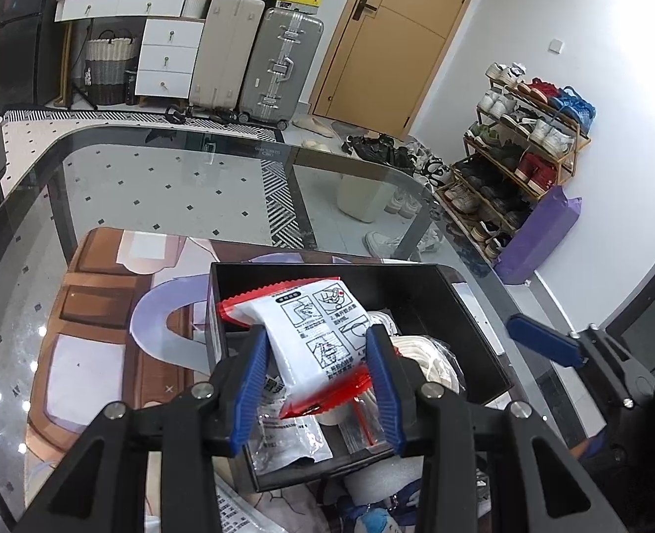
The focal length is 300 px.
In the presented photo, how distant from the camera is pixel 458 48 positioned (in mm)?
1863

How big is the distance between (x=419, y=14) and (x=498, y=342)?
8.099ft

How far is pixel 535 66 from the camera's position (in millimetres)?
1267

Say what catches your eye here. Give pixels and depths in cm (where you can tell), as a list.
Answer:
- black box (464, 316): 20.9 cm
- shoe rack (518, 148): 135.9 cm
- glass table (123, 183)

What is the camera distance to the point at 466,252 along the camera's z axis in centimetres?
49.1

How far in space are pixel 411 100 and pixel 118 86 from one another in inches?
87.99

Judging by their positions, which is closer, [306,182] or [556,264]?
[306,182]

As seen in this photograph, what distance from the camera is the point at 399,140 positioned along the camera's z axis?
2.486 m

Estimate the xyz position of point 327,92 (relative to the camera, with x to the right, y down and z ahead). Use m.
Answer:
(0.009, -1.337, 2.066)

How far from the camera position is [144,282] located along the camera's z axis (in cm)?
21.1

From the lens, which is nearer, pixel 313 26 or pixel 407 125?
pixel 313 26

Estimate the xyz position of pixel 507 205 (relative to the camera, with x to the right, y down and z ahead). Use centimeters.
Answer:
(96.9, -31.8, 140.7)

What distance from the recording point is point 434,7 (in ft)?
5.260

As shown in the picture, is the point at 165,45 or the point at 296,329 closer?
the point at 296,329

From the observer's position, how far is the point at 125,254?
22.0 cm

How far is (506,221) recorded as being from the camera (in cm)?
137.5

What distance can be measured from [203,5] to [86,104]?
37.51 inches

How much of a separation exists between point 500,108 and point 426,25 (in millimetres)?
1125
